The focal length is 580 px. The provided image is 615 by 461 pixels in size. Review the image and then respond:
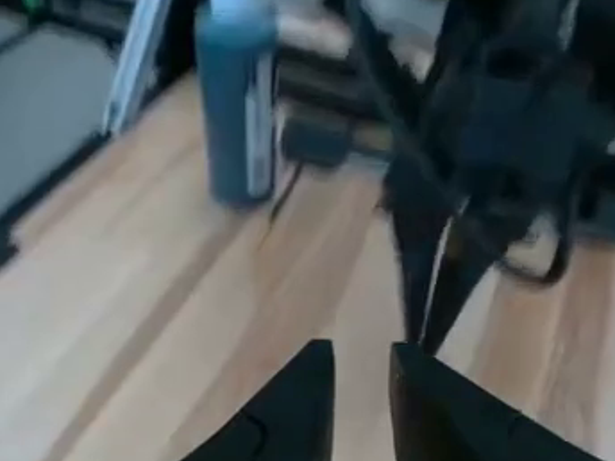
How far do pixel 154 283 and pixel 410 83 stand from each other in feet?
0.70

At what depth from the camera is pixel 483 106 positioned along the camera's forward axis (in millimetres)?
228

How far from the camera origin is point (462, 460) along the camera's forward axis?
0.07 m

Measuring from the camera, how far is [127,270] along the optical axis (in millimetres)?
387

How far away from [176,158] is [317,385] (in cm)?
41.0

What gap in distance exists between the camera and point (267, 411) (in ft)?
0.24

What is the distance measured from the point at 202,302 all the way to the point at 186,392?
2.51 inches

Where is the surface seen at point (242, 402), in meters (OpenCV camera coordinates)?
(-0.037, 0.098, 0.324)

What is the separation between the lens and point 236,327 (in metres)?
0.36

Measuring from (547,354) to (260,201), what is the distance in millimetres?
221

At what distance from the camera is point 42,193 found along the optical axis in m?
0.43

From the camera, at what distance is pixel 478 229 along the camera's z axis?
0.27m

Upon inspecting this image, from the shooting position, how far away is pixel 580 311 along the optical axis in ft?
1.24

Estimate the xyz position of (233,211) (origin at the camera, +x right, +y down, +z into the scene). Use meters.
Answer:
(-0.055, -0.013, 0.430)

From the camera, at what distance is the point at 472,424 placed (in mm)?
71

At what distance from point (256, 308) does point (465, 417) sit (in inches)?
11.92

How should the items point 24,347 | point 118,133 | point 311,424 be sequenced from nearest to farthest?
1. point 311,424
2. point 24,347
3. point 118,133

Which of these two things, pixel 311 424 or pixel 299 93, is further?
pixel 299 93

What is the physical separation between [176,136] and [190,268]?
14.6cm

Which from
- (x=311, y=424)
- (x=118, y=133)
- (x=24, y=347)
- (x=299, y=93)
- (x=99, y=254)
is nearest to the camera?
(x=311, y=424)

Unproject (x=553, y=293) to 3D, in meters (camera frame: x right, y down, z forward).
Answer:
(0.165, 0.043, 0.388)

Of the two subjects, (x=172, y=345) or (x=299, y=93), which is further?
(x=299, y=93)

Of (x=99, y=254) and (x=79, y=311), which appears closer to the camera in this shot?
(x=79, y=311)
